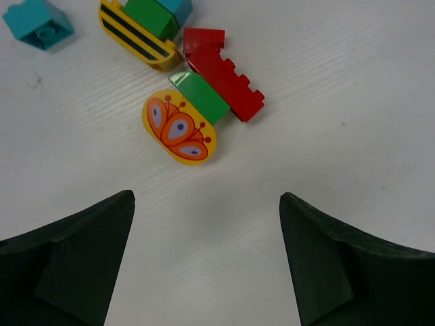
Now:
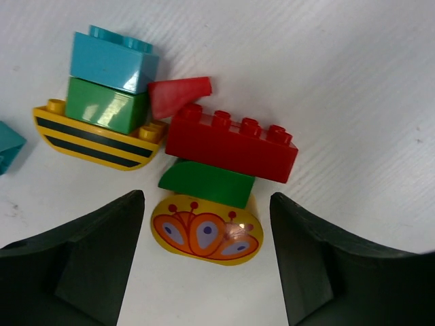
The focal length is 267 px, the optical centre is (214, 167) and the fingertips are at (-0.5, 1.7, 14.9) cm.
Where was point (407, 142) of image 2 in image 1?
[335, 122]
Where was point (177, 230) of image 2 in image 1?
[160, 115]
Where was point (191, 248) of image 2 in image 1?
[161, 133]
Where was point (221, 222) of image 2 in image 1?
[193, 126]
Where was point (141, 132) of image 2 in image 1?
[167, 41]
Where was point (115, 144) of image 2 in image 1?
[146, 40]
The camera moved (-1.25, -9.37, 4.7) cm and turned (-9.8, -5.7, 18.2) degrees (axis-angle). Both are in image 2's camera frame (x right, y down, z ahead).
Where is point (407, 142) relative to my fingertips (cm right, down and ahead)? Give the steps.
Match in image 1: (335, 122)
Lens distortion: small
Without the rotation = (335, 122) rotated by (9.8, 5.7, -18.2) degrees = (346, 25)
Disparity in y = 25 - 142 = -117 px
Pixels from centre = 25 - 167 = -142 px
Depth = (focal length * move down - pixels from centre * move ahead) / disparity = (267 * (-9.37) - (-142) * 4.7) / (-117) = (-2501.79 - (-667.4)) / (-117) = -1834.39 / (-117) = 15.7 cm
Right of the camera = (x - centre x) * depth / focal length = (407 - 214) * 15.7 / 267 = 11.3 cm
Down from the camera = (y - centre y) * depth / focal length = (142 - 167) * 15.7 / 267 = -1.5 cm
From the fingertips = (right, down, depth) - fingertips = (11.3, -1.5, 15.7) - (-0.5, 1.7, 14.9) = (11.8, -3.2, 0.8) cm
Would the fingertips close on that exact spot? no
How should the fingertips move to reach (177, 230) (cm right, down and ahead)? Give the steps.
Match in image 1: (160, 115)
Lens distortion: small
Without the rotation = (160, 115) rotated by (9.8, 5.7, -18.2) degrees = (164, 84)
Disparity in y = 84 - 230 = -146 px
Pixels from centre = 84 - 167 = -83 px
Depth = (focal length * move down - pixels from centre * move ahead) / disparity = (267 * (-9.37) - (-83) * 4.7) / (-146) = (-2501.79 - (-390.1)) / (-146) = -2111.69 / (-146) = 14.5 cm
Right of the camera = (x - centre x) * depth / focal length = (177 - 214) * 14.5 / 267 = -2.0 cm
Down from the camera = (y - centre y) * depth / focal length = (230 - 167) * 14.5 / 267 = 3.4 cm
From the fingertips = (right, down, depth) - fingertips = (-2.0, 3.4, 14.5) - (-0.5, 1.7, 14.9) = (-1.5, 1.7, -0.4) cm
Would the fingertips close on that exact spot? yes
